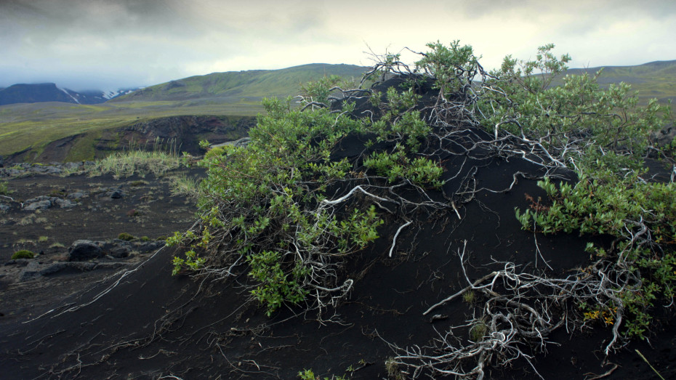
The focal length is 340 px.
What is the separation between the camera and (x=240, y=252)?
172 inches

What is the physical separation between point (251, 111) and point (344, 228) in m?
55.4

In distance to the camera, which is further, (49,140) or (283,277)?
(49,140)

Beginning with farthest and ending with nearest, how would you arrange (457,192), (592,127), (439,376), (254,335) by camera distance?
(592,127) → (457,192) → (254,335) → (439,376)

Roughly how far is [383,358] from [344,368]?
0.38 metres

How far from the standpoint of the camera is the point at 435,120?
5.82m

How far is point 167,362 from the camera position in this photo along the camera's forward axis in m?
3.79

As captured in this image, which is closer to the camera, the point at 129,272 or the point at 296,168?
the point at 296,168

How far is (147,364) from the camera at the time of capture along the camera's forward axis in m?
3.82

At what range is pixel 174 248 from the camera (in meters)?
5.75

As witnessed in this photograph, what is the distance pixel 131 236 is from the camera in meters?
10.1

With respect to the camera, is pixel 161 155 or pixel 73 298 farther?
pixel 161 155

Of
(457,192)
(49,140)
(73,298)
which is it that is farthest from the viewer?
(49,140)

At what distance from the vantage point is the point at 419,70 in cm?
702

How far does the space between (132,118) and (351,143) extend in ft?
168

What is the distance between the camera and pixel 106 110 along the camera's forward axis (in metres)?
71.2

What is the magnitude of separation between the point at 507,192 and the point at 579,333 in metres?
1.82

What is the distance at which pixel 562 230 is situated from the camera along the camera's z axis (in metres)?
3.76

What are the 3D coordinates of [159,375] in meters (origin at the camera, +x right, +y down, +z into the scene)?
(-1.88, 1.95, 3.59)

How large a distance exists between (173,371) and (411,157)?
164 inches

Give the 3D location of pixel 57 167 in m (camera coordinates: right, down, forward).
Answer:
(-18.83, -1.51, 22.94)

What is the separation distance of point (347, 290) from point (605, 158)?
508cm

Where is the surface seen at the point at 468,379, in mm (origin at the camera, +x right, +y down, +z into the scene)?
(1097, 1596, 2871)
